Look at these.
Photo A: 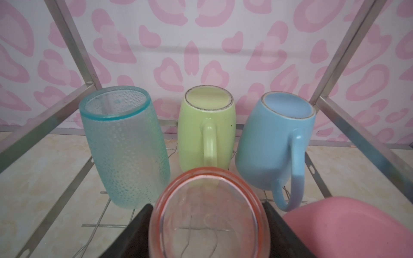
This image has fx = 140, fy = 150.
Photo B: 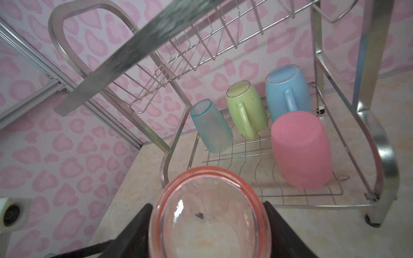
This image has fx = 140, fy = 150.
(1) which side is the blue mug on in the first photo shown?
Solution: Right
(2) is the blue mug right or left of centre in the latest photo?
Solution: Right
